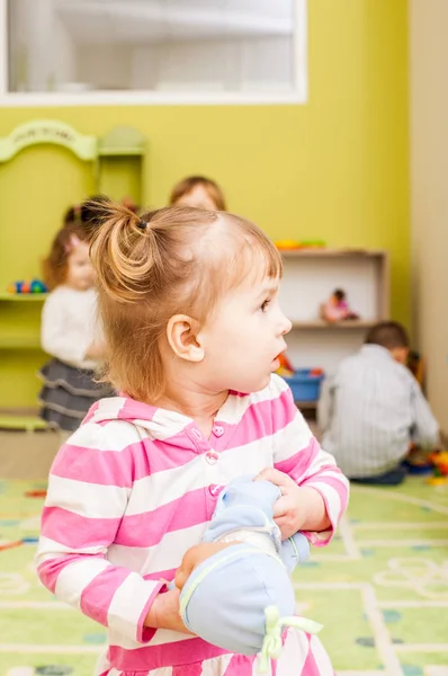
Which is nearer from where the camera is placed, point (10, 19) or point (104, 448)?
point (104, 448)

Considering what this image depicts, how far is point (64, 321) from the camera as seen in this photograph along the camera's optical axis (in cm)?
258

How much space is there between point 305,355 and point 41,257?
1.30m

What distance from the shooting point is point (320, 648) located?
2.81 feet

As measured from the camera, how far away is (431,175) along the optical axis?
3.25m

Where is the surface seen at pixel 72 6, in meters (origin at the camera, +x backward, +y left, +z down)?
(-3.69, 0.70, -1.52)

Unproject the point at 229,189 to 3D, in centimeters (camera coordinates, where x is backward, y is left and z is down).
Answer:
(-369, -2, -68)

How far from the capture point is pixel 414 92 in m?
3.55

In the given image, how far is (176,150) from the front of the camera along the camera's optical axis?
3693mm

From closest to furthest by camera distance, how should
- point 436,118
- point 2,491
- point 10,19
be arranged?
point 2,491 < point 436,118 < point 10,19

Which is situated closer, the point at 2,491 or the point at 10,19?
the point at 2,491

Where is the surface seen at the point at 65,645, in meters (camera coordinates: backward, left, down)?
(-1.34, 0.26, 0.51)

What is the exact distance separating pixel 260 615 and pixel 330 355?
10.3 feet

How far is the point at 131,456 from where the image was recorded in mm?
765

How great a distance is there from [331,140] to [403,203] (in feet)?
1.44

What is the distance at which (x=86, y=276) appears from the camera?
2.58 meters

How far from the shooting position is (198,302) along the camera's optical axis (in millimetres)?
772

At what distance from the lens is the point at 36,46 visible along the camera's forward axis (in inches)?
147

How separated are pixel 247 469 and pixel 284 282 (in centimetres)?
290

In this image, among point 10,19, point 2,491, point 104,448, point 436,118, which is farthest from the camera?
point 10,19

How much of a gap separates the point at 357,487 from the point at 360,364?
1.29ft

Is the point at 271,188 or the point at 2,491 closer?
the point at 2,491

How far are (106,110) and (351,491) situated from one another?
7.16ft
